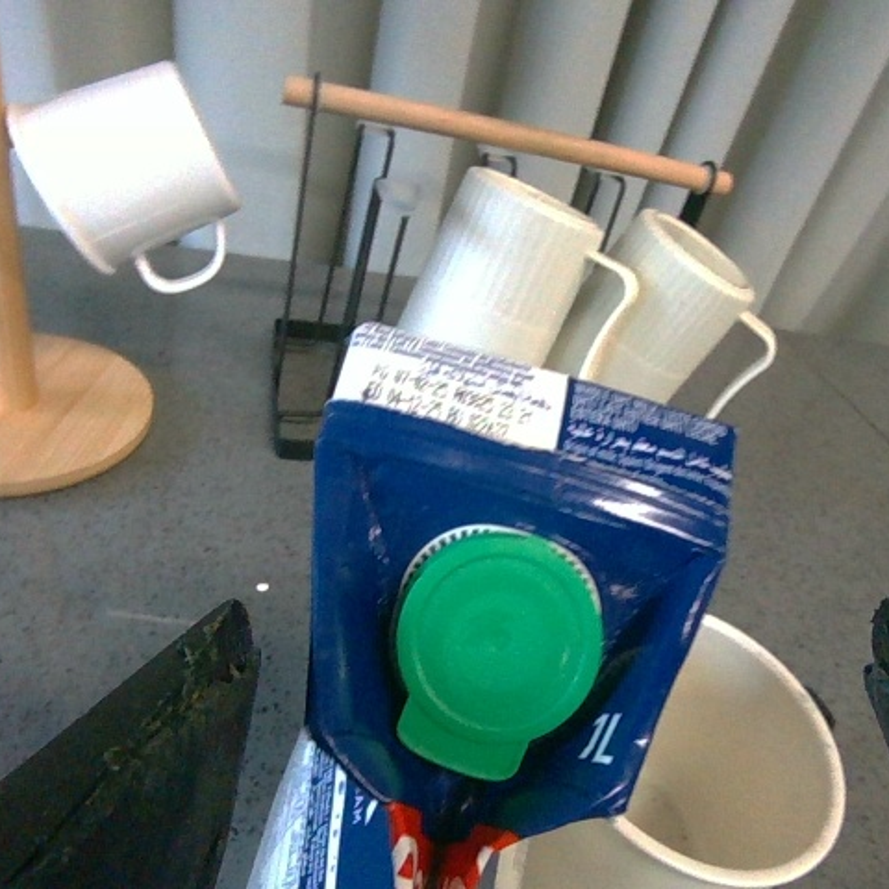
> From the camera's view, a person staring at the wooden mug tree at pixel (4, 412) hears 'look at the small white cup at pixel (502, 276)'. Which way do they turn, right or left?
Right
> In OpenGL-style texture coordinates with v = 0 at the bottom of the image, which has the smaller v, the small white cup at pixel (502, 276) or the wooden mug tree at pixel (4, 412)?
The wooden mug tree
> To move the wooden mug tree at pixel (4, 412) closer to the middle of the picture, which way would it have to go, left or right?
Right
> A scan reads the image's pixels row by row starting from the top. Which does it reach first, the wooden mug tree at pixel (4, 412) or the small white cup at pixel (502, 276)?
The small white cup
